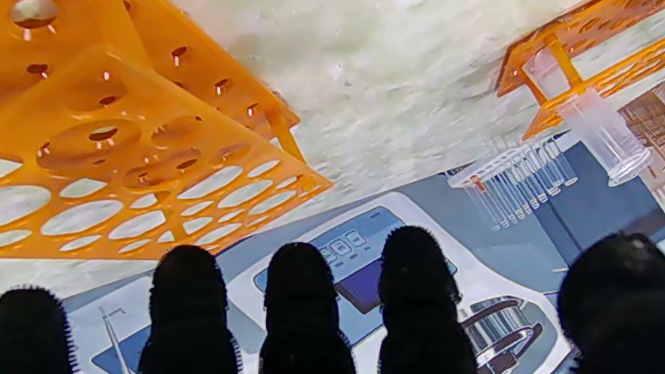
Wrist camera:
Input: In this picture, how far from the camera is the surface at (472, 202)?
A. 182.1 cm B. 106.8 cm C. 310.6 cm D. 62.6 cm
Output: B
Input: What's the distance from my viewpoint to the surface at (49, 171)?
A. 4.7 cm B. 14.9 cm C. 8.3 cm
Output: B
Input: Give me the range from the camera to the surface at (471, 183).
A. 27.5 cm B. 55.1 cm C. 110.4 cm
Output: C
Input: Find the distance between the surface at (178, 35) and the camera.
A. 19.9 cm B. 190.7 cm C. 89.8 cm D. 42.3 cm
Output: A
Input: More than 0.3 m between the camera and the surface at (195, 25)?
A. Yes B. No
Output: B
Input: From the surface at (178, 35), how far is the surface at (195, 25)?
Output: 1.3 cm
